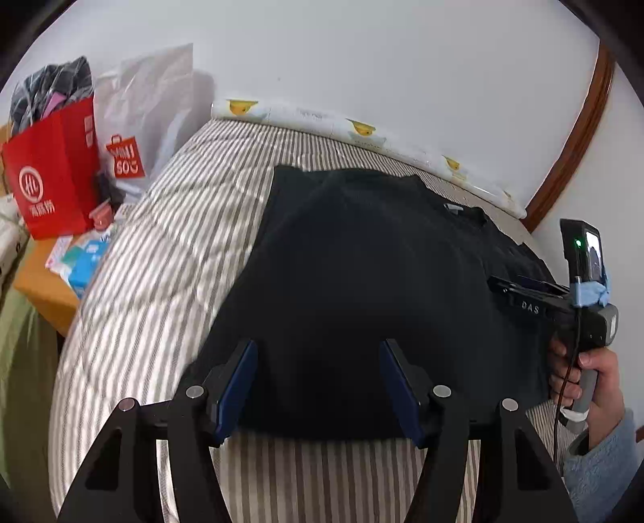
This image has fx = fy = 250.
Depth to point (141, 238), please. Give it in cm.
17.9
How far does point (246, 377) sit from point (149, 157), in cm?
46.4
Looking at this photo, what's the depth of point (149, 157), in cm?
34.4
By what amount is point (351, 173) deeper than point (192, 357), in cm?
17.6
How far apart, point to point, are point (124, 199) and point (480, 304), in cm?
64.4
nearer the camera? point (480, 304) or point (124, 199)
point (480, 304)
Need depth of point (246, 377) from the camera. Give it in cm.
9.6
